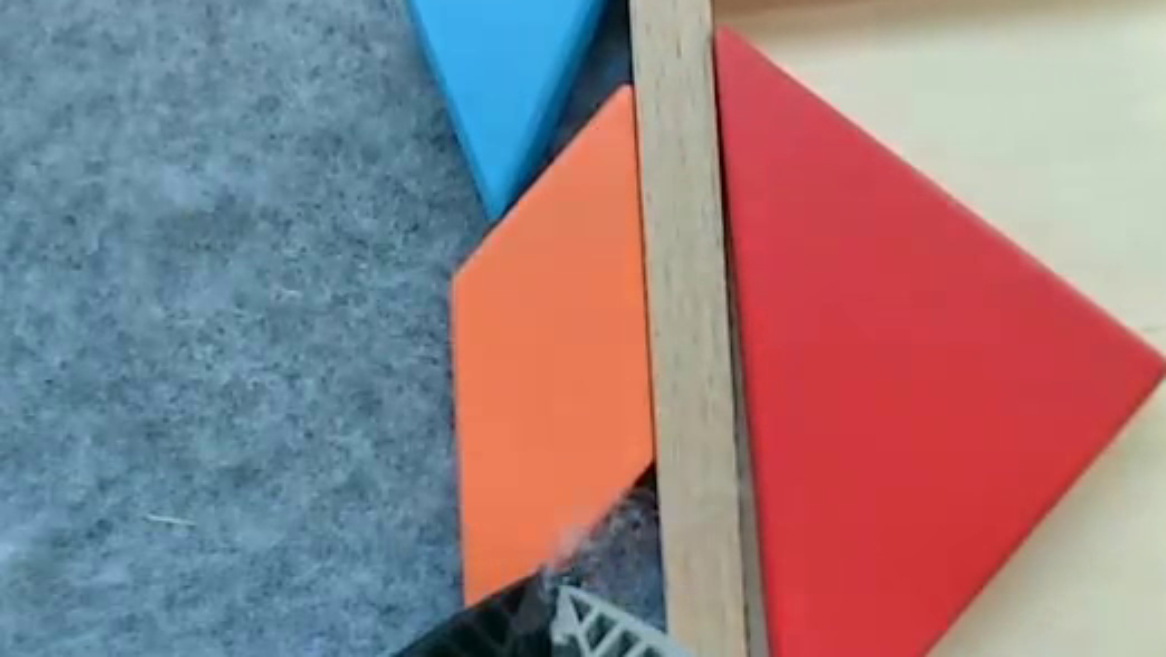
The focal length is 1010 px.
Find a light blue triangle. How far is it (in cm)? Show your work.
Position in the image: (526, 30)
Endpoints: (407, 6), (582, 73)
Apparent size = √((582 − 407)² + (73 − 6)²) = 187 px
True size ≈ 2.4 cm
Depth = focal length × true size / apparent size = 1010 × 2.4 / 187 = 13.0 cm
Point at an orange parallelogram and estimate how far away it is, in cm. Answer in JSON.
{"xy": [550, 363], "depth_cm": 12.4}
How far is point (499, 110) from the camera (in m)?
0.13
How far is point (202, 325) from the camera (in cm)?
13.9
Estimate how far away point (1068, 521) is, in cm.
12.4
